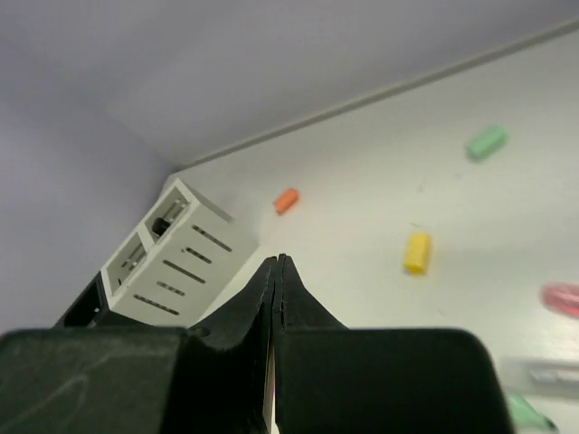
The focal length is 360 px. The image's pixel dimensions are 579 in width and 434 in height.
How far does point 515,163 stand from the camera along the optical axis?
1.255 ft

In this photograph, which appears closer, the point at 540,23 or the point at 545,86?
the point at 545,86

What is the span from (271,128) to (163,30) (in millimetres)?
265

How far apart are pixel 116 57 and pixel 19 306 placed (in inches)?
19.41

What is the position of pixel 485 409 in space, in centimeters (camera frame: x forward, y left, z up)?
(3.0, -1.6, -1.6)

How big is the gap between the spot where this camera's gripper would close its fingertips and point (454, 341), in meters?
0.118

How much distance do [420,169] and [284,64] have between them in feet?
1.010

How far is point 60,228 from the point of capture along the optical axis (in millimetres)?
708

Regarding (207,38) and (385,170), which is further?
(207,38)

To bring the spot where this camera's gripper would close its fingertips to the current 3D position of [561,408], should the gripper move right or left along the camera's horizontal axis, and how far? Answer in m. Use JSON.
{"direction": "right", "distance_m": 0.205}

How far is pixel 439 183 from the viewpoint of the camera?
0.426 meters

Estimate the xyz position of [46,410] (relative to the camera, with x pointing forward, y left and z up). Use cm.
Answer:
(3.0, 2.1, -1.6)

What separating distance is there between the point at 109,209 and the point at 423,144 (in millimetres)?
669

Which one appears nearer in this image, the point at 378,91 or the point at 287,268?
the point at 287,268

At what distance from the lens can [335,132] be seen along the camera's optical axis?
0.600 m

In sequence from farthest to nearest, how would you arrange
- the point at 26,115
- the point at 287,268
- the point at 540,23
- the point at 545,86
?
the point at 26,115
the point at 540,23
the point at 545,86
the point at 287,268

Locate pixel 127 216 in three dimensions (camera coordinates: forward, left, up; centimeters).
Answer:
(82.6, 38.1, 0.8)

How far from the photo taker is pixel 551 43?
0.438m

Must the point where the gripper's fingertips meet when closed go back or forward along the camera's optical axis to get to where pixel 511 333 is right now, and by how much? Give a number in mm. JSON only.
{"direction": "forward", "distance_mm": 155}

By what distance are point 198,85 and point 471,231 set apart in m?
0.557

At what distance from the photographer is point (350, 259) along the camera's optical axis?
0.443 m

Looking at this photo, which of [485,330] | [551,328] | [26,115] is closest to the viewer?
[551,328]

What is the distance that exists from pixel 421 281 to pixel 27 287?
686 millimetres

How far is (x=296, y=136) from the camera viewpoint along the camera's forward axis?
2.167ft

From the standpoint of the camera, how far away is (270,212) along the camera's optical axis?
0.586 metres

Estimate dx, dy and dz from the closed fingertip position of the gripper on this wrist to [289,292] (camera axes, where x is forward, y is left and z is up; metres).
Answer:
(-0.045, -0.005, -0.002)

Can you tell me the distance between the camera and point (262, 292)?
0.103m
